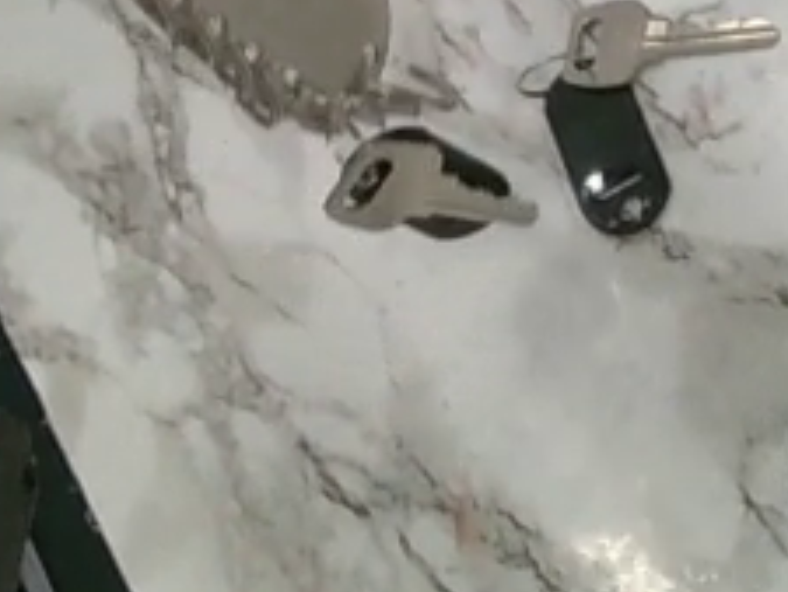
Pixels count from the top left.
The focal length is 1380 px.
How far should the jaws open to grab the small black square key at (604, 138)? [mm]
About 22 millimeters
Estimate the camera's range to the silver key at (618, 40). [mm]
About 335 millimeters
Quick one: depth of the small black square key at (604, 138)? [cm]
About 32.7 centimeters
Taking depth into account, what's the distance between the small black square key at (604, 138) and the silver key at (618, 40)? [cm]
About 2.6 centimeters
